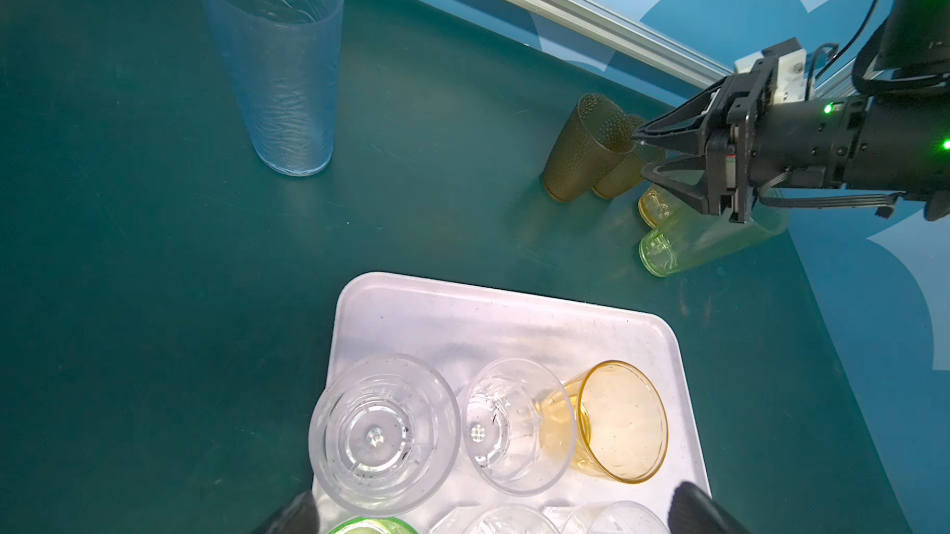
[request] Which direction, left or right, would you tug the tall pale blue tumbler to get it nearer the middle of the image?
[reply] right
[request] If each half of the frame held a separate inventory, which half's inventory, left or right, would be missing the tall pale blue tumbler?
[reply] right
